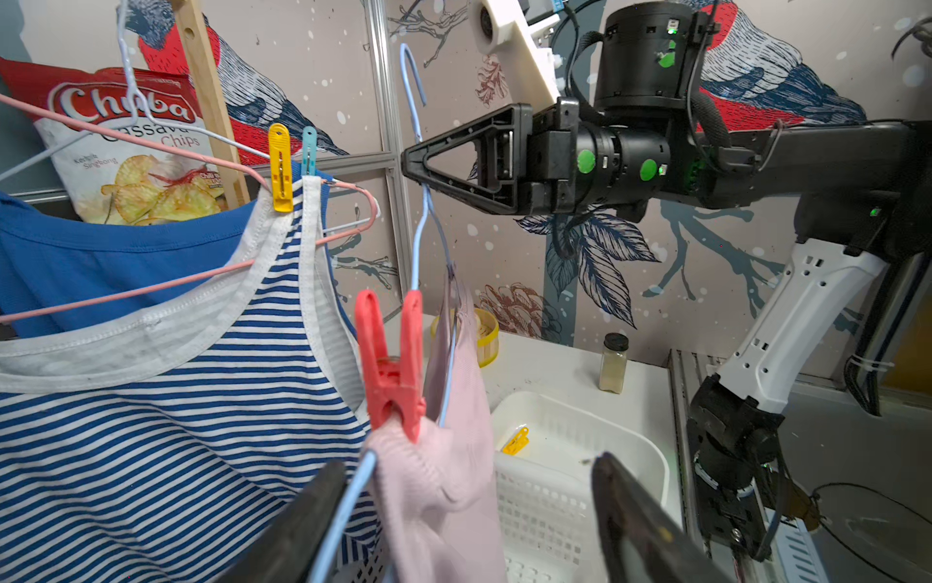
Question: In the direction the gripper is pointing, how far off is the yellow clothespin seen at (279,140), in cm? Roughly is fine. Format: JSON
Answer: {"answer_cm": 18}

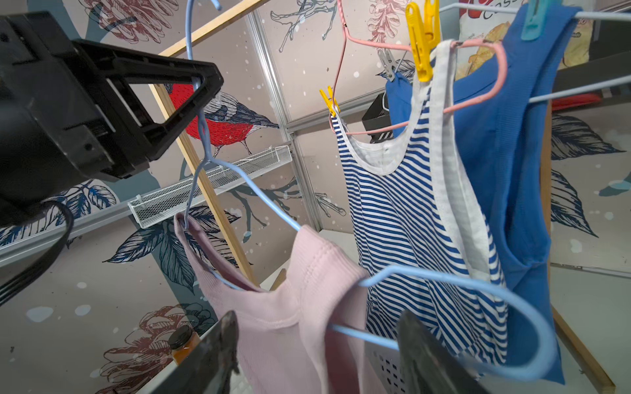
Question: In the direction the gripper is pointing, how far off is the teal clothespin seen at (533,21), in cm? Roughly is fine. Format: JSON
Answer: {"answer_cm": 15}

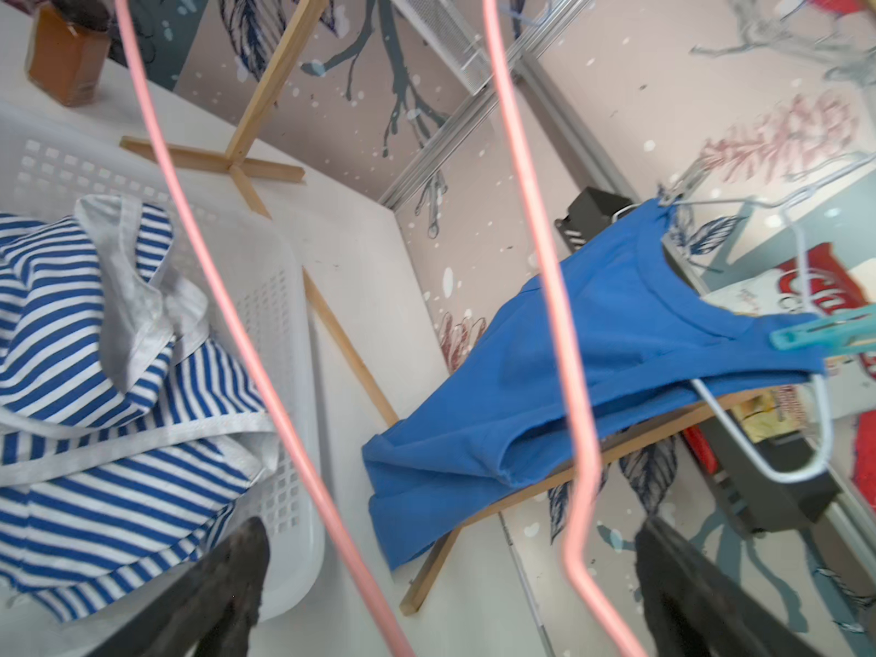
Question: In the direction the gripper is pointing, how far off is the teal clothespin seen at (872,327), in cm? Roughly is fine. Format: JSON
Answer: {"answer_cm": 11}

